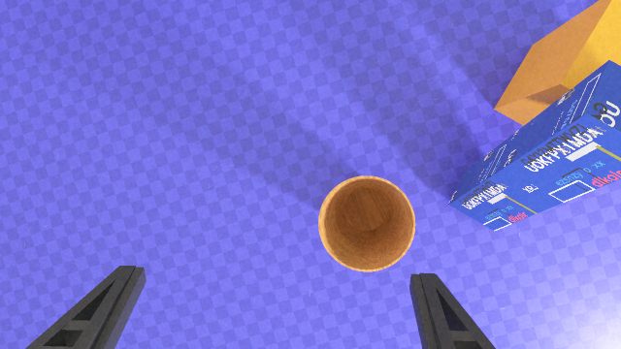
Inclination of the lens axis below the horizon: 84°
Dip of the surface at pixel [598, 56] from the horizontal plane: 0°
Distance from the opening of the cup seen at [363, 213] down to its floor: 13.1 centimetres
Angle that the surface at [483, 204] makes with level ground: 69°
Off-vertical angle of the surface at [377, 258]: 6°
